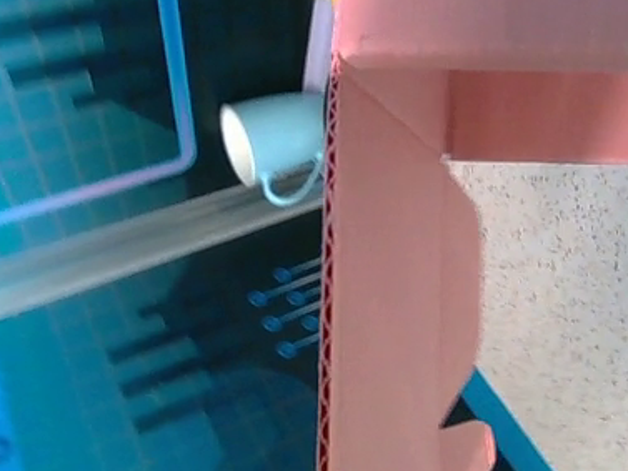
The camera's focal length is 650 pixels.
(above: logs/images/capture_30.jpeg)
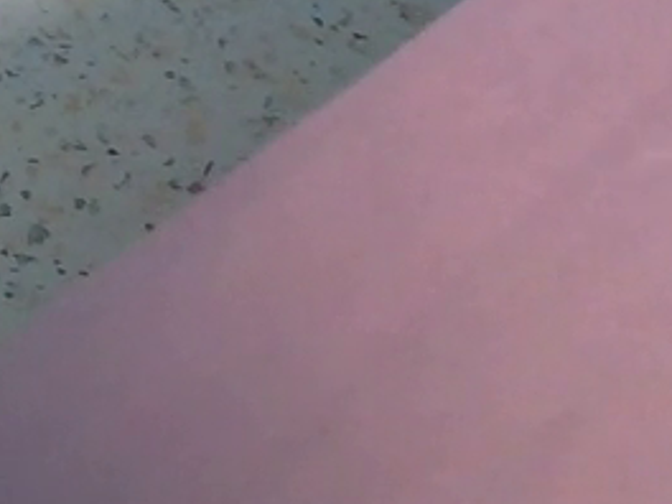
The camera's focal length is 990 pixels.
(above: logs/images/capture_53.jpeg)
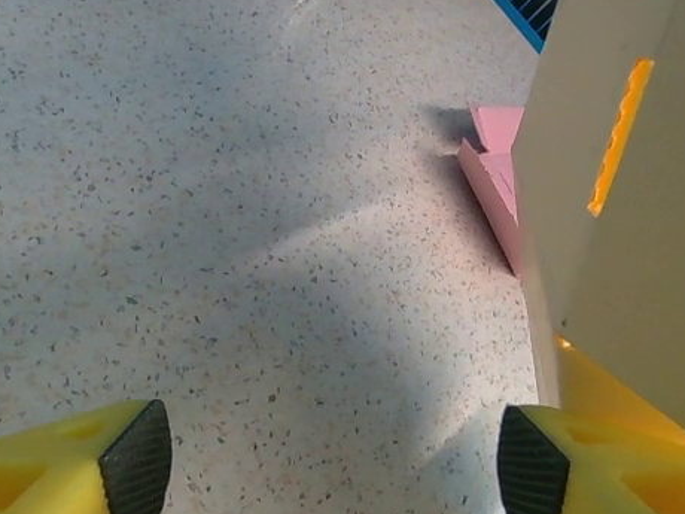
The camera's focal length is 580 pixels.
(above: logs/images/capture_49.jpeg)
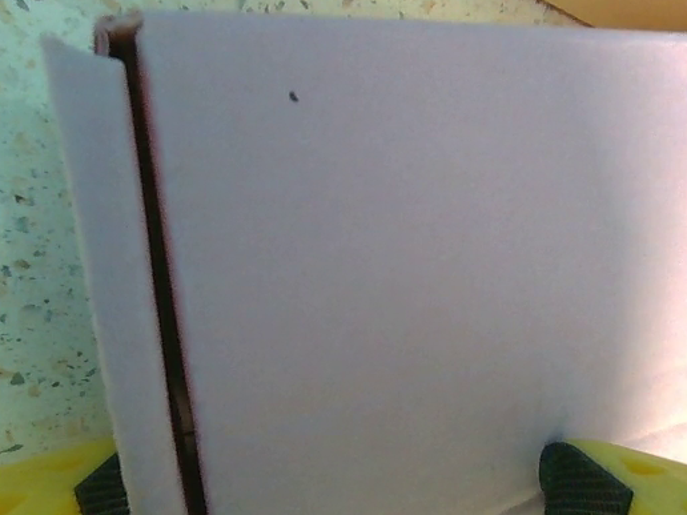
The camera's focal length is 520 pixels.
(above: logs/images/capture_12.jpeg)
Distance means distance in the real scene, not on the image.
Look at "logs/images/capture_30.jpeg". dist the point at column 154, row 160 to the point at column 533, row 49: 66.4cm.
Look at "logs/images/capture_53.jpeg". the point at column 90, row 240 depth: 16.1cm.
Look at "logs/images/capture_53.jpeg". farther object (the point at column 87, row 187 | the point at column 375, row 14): The point at column 375, row 14.
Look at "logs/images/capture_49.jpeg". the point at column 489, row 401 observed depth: 33.4cm.
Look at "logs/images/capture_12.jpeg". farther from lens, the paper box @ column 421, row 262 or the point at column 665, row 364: The point at column 665, row 364.
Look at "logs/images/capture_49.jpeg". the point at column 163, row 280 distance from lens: 25.8cm.
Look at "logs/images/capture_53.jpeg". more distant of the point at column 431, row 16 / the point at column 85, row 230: The point at column 431, row 16.
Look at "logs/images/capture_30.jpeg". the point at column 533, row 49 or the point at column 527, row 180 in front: The point at column 533, row 49.
